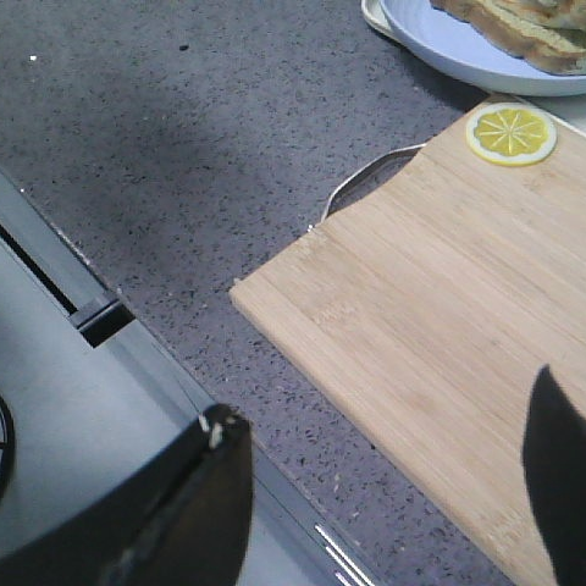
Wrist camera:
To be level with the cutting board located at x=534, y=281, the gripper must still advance 8 in.
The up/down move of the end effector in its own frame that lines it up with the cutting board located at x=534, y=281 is 2 in down.
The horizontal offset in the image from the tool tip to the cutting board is 3 in to the right.
